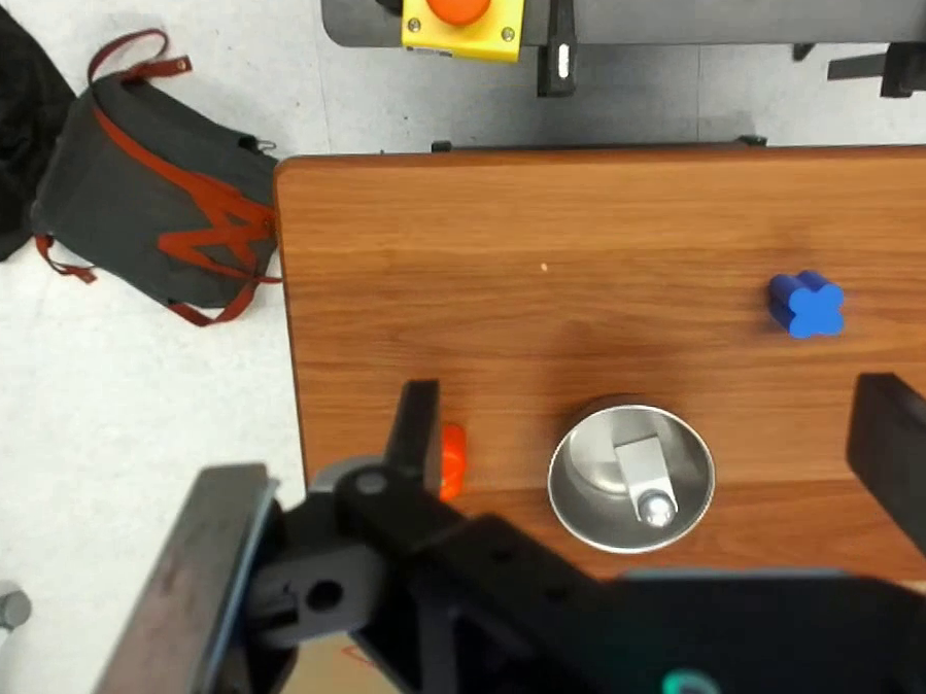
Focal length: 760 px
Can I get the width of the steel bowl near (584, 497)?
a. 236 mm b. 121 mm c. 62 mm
b.
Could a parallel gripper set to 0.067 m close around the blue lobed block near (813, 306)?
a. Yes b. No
a.
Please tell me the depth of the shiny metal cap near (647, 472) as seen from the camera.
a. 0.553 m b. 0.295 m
a.
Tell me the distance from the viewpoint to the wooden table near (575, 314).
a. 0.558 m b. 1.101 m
a.
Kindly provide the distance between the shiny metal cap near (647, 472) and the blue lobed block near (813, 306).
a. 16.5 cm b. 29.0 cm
a.
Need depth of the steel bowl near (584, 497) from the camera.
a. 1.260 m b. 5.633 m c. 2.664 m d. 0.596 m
d.
